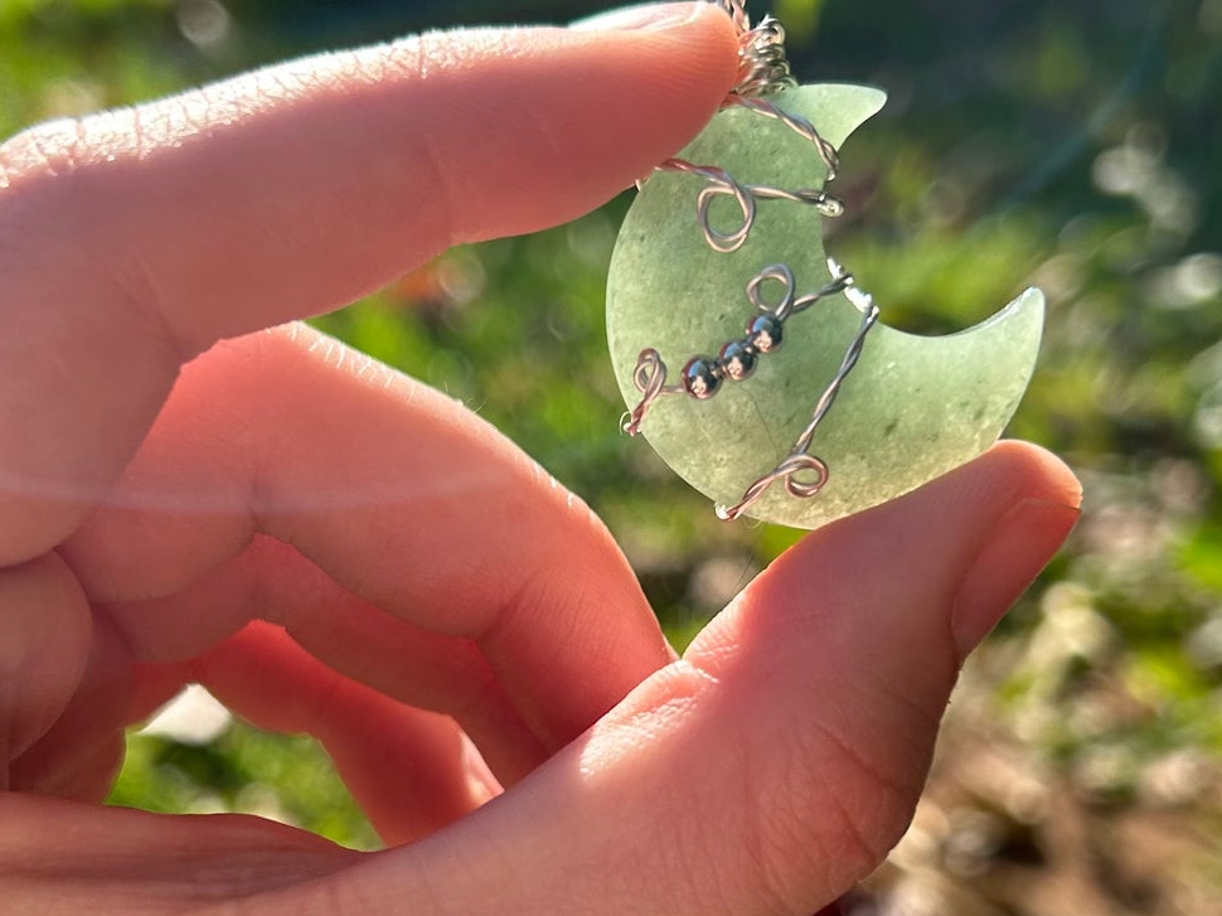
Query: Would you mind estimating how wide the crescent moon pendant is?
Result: Approximately 0.029 meters.
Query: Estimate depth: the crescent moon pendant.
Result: Approximately 0.203 meters.
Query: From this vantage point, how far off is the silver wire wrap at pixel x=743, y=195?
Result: Approximately 0.204 meters.
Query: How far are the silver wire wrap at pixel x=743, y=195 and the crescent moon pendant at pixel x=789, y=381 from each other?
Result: Approximately 0.014 meters.
